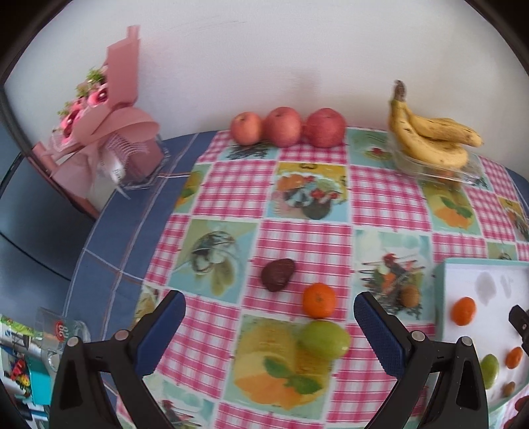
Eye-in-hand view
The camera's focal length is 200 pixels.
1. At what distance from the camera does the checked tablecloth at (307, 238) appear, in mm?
roughly 260 mm
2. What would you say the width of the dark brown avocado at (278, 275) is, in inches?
roughly 1.3 in
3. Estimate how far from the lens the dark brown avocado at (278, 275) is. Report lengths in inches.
roughly 8.6 in
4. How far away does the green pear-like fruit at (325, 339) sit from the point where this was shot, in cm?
roughly 16.8 cm
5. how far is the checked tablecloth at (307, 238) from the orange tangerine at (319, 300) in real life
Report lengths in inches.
roughly 3.6 in
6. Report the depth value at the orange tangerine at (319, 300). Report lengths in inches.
roughly 7.5 in
